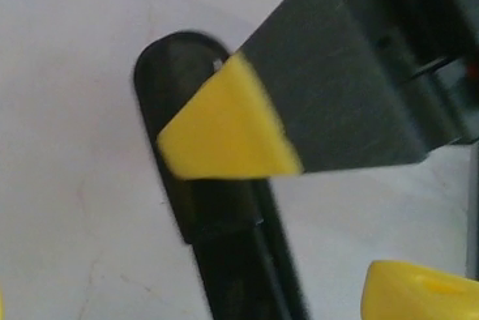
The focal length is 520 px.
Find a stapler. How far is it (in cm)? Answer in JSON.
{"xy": [248, 307], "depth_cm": 15.4}
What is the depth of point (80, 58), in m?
0.425
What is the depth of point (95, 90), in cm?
40.3
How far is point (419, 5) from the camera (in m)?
0.139
